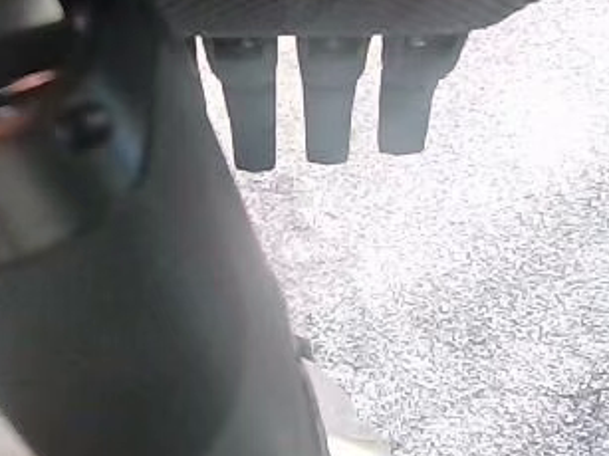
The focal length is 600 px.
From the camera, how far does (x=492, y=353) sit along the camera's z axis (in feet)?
1.952

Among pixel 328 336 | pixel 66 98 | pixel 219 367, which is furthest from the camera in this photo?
pixel 328 336

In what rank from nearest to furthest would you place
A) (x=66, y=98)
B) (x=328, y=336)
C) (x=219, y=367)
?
1. (x=66, y=98)
2. (x=219, y=367)
3. (x=328, y=336)

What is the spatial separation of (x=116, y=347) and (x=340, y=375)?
0.536m

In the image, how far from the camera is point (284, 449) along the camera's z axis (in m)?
0.088

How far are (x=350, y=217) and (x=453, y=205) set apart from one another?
103 mm

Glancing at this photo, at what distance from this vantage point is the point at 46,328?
0.061 metres

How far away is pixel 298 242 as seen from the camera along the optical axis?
0.584 m

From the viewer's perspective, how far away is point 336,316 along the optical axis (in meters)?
0.584

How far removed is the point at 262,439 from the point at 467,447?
0.563 meters

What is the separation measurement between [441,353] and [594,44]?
354 millimetres

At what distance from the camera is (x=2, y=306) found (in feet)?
0.191

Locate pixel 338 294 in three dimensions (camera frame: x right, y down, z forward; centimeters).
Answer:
(3.1, 6.4, 58.5)

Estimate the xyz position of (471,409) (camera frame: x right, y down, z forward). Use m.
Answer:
(0.158, 0.173, 0.592)

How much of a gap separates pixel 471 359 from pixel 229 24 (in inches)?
22.45

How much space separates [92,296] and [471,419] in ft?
1.930

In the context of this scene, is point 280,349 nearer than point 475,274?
Yes

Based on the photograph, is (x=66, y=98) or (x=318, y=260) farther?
(x=318, y=260)

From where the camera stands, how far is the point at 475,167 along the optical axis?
0.603 metres

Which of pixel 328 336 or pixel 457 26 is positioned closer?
pixel 457 26

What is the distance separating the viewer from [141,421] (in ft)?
0.233

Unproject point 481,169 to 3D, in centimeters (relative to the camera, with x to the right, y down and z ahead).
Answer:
(17.4, -5.9, 60.3)

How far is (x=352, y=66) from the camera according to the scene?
102 mm
